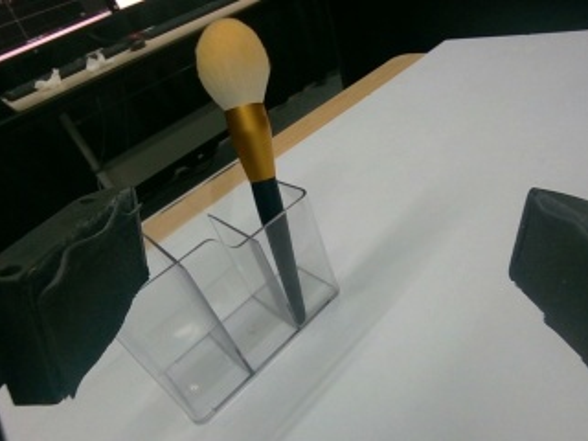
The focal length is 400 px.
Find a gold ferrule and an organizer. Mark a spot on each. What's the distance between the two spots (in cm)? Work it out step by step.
Gold ferrule: pixel (248, 129), depth ≈ 23.5 cm
Organizer: pixel (208, 326), depth ≈ 21.6 cm
Gap in the image plane ≈ 11.2 cm
Depth gap = 23.5 - 21.6 = 1.9 cm
Straight-line distance = sqrt(gap in the image plane^2 + depth gap^2) = sqrt(11.2^2 + 1.9^2) = 11.4 cm
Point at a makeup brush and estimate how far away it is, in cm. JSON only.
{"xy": [232, 63], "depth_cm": 22.1}
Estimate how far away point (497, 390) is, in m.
0.197
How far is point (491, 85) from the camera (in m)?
0.474
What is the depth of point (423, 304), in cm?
25.3
